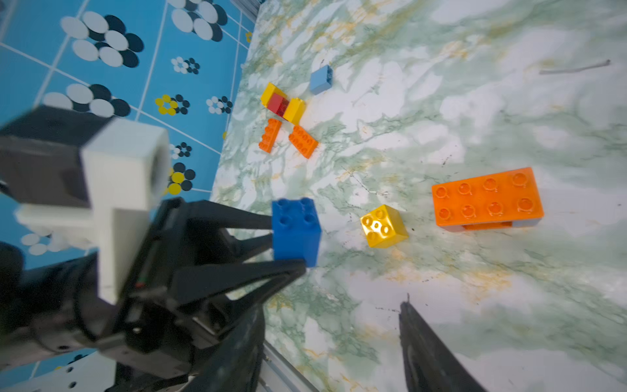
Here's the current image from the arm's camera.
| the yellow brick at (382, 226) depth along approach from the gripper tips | 4.8 in |
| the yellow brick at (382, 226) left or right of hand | right |
